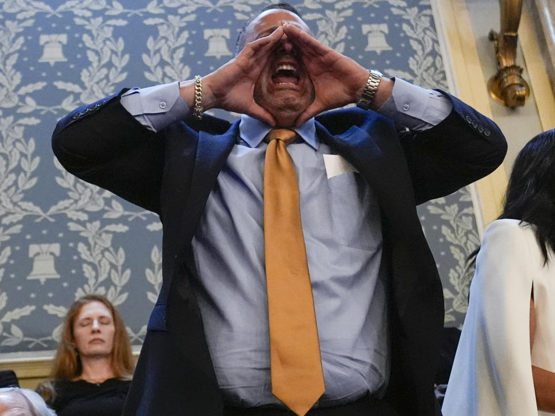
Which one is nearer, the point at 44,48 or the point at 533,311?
the point at 533,311

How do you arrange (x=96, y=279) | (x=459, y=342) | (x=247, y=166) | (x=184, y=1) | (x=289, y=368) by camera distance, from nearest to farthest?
(x=289, y=368), (x=247, y=166), (x=459, y=342), (x=96, y=279), (x=184, y=1)

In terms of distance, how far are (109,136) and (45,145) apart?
72.9 inches

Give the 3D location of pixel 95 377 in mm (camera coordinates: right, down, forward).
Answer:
(-627, 585, 2511)

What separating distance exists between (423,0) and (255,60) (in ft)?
7.68

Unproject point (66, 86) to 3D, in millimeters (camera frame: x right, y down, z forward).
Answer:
(-890, -513, 3067)

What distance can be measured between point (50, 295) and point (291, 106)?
1.72 metres

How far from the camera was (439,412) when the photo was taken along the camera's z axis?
3.70ft

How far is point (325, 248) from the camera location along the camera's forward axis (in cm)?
117

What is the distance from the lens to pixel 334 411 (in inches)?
41.9

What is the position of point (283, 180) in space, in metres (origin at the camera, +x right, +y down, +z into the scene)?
(0.01, -0.05, 1.21)

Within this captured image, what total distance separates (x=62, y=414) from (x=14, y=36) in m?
1.69

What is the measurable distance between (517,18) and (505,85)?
287 millimetres

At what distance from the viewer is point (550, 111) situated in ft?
10.3

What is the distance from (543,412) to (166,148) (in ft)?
2.80

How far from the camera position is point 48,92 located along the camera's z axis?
306 cm

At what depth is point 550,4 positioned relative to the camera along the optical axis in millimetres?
3304

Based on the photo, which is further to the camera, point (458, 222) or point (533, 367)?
point (458, 222)

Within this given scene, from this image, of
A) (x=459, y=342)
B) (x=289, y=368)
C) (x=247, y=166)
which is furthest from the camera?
(x=459, y=342)

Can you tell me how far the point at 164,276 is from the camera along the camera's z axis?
3.54ft

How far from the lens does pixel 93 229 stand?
282cm

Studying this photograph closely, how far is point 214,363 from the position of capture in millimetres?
1076
